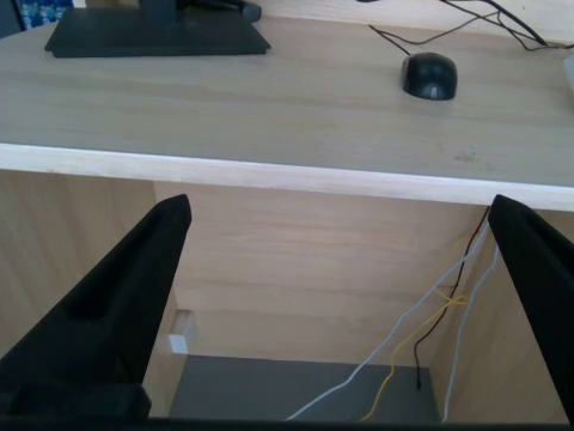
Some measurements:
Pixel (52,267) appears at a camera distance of 19.7 in.
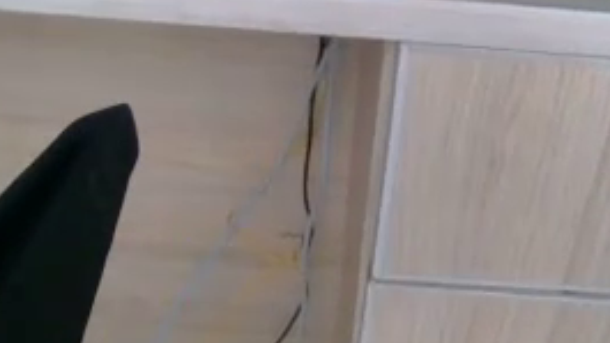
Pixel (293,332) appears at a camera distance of 43.1 in.
